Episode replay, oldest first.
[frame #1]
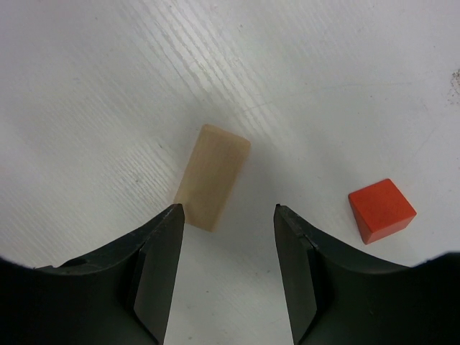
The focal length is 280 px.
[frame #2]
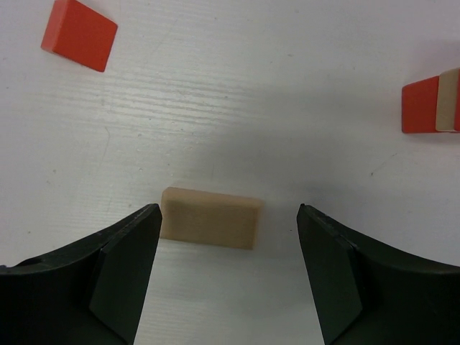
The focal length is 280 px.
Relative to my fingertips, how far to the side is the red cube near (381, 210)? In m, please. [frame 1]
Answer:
0.095 right
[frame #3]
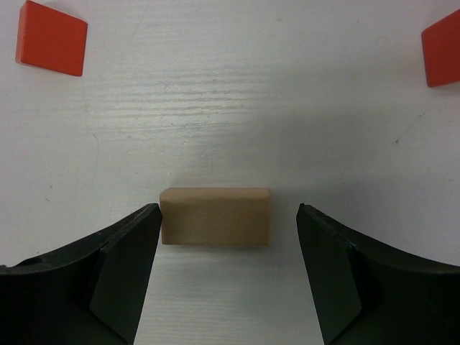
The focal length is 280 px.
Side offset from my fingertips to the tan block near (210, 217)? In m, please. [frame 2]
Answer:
0.011 left
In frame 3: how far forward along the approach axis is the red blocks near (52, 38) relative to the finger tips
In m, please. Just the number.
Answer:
0.064
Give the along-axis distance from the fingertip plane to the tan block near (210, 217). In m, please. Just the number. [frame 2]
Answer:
0.013
